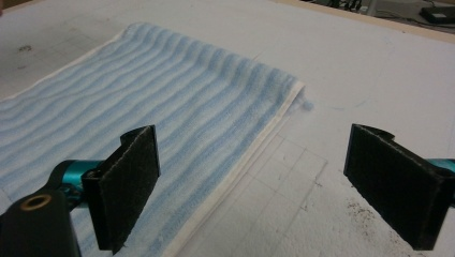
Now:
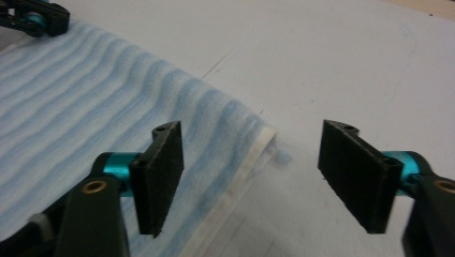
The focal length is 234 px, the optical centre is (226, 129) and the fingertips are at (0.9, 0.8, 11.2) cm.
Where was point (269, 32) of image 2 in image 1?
[291, 39]
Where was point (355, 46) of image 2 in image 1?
[351, 48]
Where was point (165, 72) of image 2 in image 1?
[226, 54]
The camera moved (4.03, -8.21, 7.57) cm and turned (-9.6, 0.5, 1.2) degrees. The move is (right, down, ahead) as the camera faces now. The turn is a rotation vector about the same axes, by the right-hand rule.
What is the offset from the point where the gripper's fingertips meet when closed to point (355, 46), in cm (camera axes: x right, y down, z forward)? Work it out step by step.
Match in image 1: (351, 48)
Lens distortion: small
Without the rotation = (351, 48) rotated by (9.6, -0.5, -1.2) degrees = (356, -1)
Parallax in y = -1 − 46 = -47 px
Pixels from centre = -1 − 129 = -130 px
Depth = (focal length × move down − pixels from centre × move ahead) / parallax = (234 × (-8.21) − (-130) × 7.57) / (-47) = (-1921.14 − (-984.1)) / (-47) = -937.04 / (-47) = 19.9 cm
Right of the camera = (x − centre x) × depth / focal length = (355 − 226) × 19.9 / 234 = 11.0 cm
Down from the camera = (y − centre y) × depth / focal length = (46 − 129) × 19.9 / 234 = -7.1 cm
From the fingertips = (right, down, depth) − fingertips = (11.0, -7.1, 19.9) − (0.9, 0.8, 11.2) = (10.1, -7.9, 8.7) cm
Is that point where the fingertips would close? no
